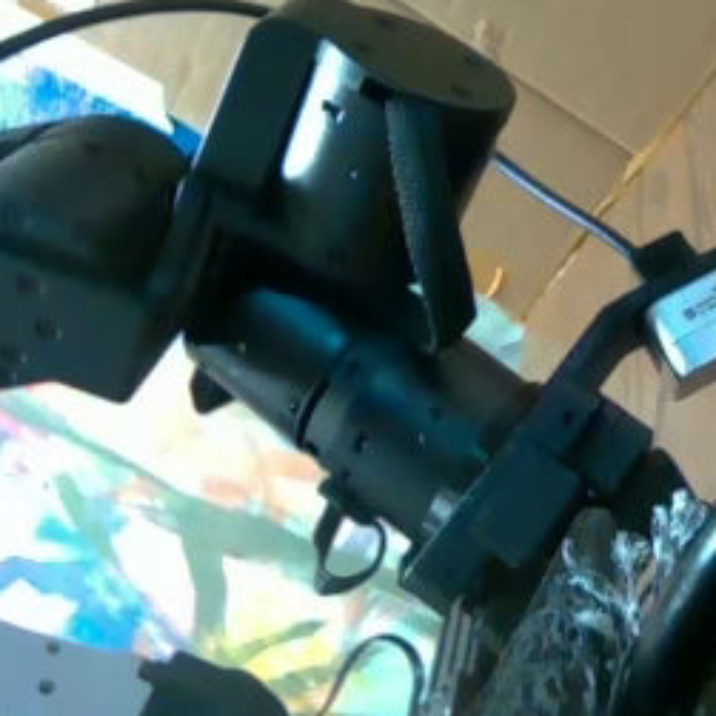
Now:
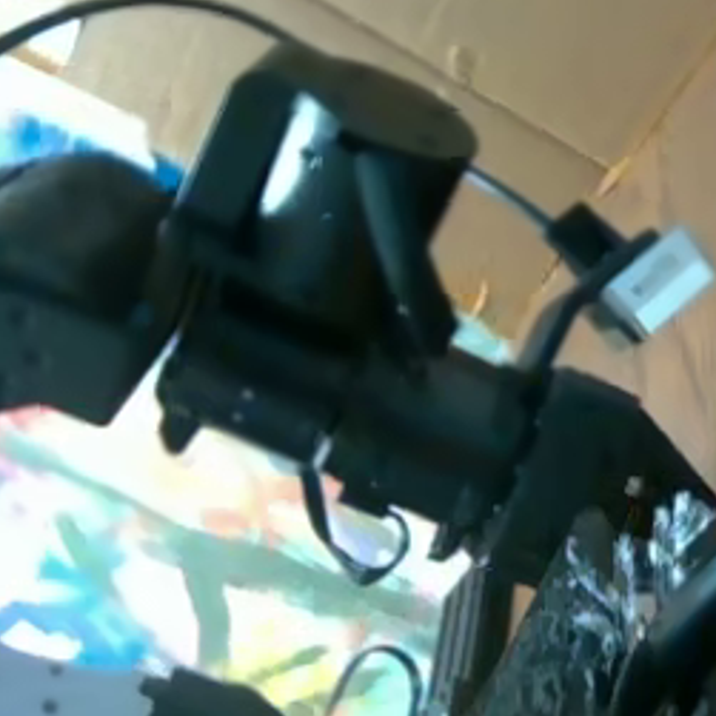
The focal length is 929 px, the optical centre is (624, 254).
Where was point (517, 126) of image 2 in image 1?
[543, 106]
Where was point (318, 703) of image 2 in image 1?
[314, 679]
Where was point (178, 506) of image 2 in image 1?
[179, 472]
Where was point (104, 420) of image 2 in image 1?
[121, 397]
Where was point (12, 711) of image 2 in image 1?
[7, 691]
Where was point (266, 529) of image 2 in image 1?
[268, 501]
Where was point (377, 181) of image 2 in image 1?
moved
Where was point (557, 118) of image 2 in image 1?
[583, 100]
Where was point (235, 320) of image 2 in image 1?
moved
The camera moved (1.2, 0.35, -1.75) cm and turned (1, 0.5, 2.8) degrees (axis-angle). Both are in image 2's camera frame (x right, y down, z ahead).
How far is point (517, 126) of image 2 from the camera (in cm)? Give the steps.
Match in image 1: (543, 106)
Lens distortion: small
Corrected for the turn = (543, 106) rotated by (-1, -0.5, -2.8) degrees = (528, 127)
Disparity in x = 528 - 517 = 11 px
Pixels from centre = 528 - 624 = -96 px
Depth = (focal length * move right - pixels from centre * move ahead) / disparity = (929 * 1.2 - (-96) * (-1.75)) / 11 = (1114.8 - 168) / 11 = 946.8 / 11 = 86.1 cm
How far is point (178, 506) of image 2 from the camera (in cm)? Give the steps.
Match in image 1: (179, 472)
Lens distortion: small
Corrected for the turn = (179, 472) rotated by (-1, -0.5, -2.8) degrees = (179, 512)
Disparity in y = 512 - 506 = 6 px, too small to triangulate
Estimated depth ~ 107.7 cm
